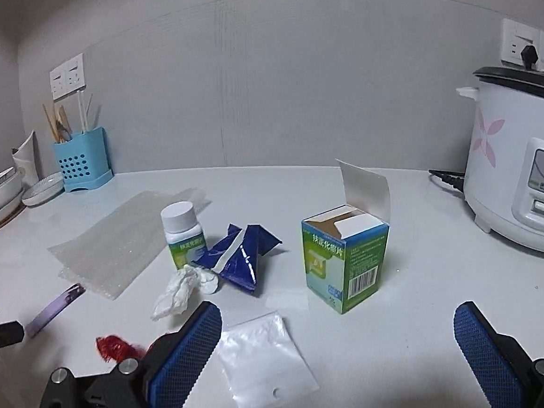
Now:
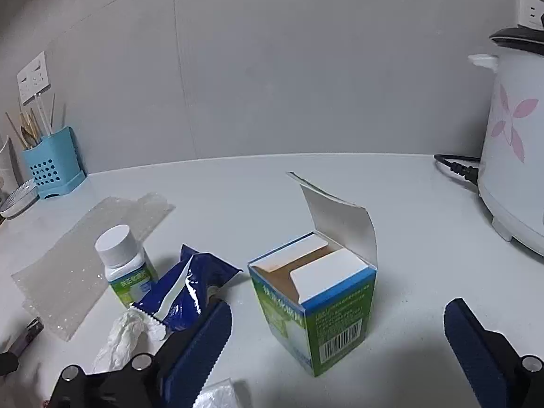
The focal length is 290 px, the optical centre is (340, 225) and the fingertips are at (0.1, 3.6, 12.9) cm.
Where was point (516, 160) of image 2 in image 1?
[490, 167]
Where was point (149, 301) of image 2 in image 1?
[205, 260]
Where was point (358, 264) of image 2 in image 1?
[377, 222]
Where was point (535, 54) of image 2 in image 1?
[503, 87]
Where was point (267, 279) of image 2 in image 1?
[318, 227]
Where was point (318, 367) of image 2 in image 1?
[346, 302]
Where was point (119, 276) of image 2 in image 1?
[180, 240]
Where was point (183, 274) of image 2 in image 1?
[237, 240]
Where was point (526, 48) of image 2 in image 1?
[497, 82]
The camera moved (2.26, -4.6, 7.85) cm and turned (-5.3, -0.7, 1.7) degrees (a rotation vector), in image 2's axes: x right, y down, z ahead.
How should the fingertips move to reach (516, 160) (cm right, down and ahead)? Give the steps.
In image 1: (490, 167)
Lens distortion: large, but it has little effect on this depth
Corrected for the turn = (490, 167) rotated by (5.3, 0.7, -1.7) degrees = (496, 133)
Disparity in y = 133 - 160 = -27 px
Pixels from centre = 133 - 225 = -92 px
Depth = (focal length * move down - pixels from centre * move ahead) / disparity = (290 * (-4.6) - (-92) * 7.85) / (-27) = (-1334 - (-722.2)) / (-27) = -611.8 / (-27) = 22.7 cm
Right of the camera: about 16.2 cm
Down from the camera: about -6.0 cm
From the fingertips = (right, down, depth) - fingertips = (16.2, -6.0, 22.7) - (0.1, 3.6, 12.9) = (16.1, -9.6, 9.8) cm
Between the fingers? no
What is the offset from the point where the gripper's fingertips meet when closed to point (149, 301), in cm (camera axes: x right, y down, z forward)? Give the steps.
In image 1: (205, 260)
Lens distortion: too large to triangulate
Estimated depth: about 18.5 cm
Right of the camera: about -15.0 cm
Down from the camera: about 5.9 cm
From the fingertips = (right, down, depth) - fingertips = (-15.0, 5.9, 18.5) - (0.1, 3.6, 12.9) = (-15.1, 2.3, 5.6) cm
Between the fingers? no
